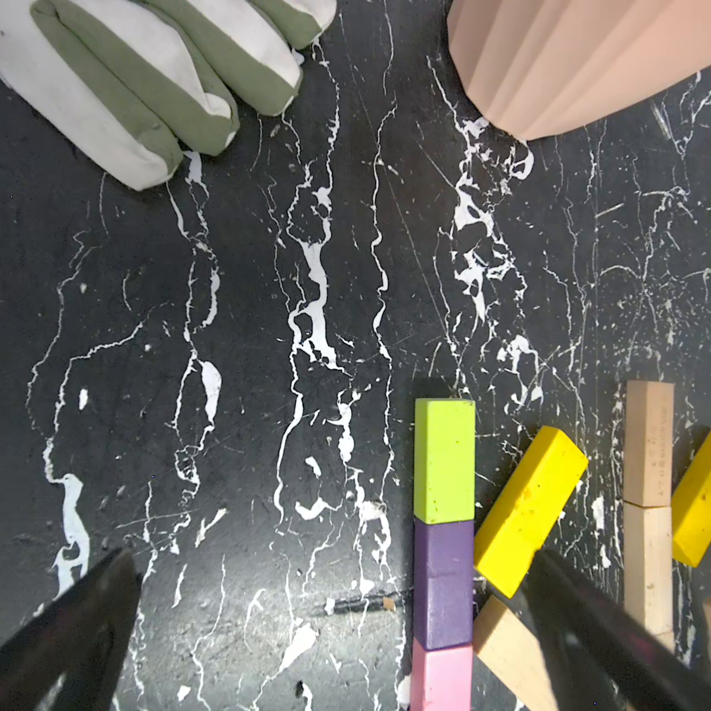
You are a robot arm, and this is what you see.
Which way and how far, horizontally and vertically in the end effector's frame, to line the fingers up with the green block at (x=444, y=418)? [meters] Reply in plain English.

In the tool frame, pointing the fingers straight at the green block at (x=444, y=418) calls for a shift of 0.056 m right and 0.040 m down.

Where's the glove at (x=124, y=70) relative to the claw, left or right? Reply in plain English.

Relative to the gripper, the glove at (x=124, y=70) is on the left.

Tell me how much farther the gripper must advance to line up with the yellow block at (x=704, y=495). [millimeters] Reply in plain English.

The approach depth from the fingertips to the yellow block at (x=704, y=495) is about 137 mm.

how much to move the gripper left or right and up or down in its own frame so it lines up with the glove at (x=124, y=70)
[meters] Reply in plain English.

In the gripper's frame, pointing the fingers straight at the glove at (x=124, y=70) calls for a shift of 0.097 m left and 0.111 m up.

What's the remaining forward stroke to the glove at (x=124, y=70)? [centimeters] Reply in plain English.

Along the tool axis, the glove at (x=124, y=70) sits beyond the tool tip by 15.0 cm.

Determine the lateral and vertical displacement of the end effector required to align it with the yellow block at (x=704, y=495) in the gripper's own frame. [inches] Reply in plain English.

The in-plane displacement from the gripper axis to the yellow block at (x=704, y=495) amounts to 9.8 in right and 4.7 in down.

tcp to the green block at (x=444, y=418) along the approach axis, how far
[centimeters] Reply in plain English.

In the pointing direction, the distance still to close between the jaws and the green block at (x=444, y=418) is 11.2 cm.

